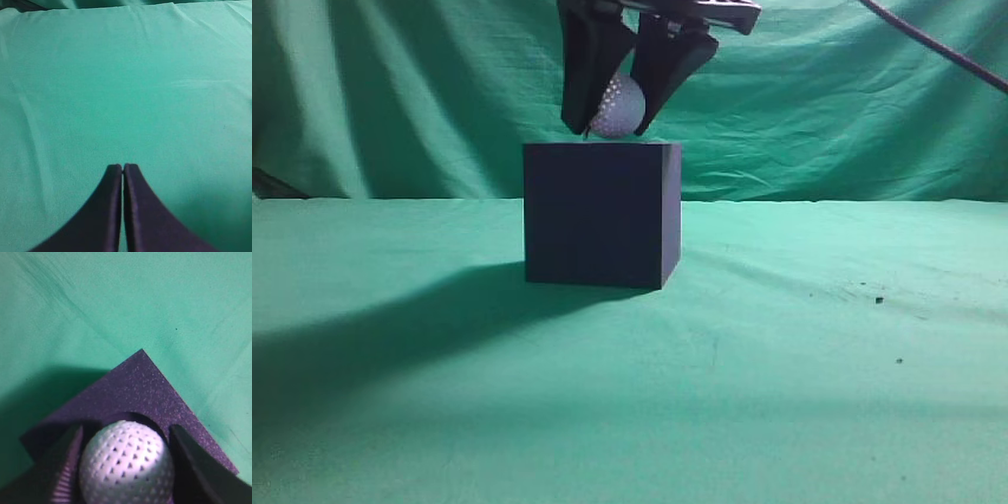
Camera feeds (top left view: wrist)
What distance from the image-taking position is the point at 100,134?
31.9 cm

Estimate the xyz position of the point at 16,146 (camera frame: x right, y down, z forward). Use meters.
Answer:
(-0.130, 0.024, 0.311)

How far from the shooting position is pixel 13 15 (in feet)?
1.86

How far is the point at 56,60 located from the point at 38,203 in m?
0.27

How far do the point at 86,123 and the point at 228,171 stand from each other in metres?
0.17

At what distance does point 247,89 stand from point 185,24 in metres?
0.21

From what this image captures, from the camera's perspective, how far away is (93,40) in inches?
19.01

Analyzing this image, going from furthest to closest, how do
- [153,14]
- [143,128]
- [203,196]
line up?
1. [153,14]
2. [143,128]
3. [203,196]

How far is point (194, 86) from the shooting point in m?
0.38

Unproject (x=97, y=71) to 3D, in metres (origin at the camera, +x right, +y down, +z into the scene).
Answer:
(-0.045, -0.087, 0.415)

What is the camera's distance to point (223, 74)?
397mm

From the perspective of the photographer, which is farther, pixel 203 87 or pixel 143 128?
pixel 203 87

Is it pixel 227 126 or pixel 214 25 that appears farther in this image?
pixel 214 25

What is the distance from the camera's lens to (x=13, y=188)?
10.70 inches

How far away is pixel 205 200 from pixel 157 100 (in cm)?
15.2

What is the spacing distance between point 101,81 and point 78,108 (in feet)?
0.22

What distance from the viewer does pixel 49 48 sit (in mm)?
471

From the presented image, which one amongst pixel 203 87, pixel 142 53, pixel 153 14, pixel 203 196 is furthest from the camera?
pixel 153 14

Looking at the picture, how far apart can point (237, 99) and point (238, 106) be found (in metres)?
0.02

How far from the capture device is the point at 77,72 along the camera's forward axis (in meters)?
0.41

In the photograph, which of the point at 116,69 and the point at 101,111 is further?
the point at 116,69

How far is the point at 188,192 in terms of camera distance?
26.2cm

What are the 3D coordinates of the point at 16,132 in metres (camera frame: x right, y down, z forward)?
(-0.136, 0.008, 0.327)
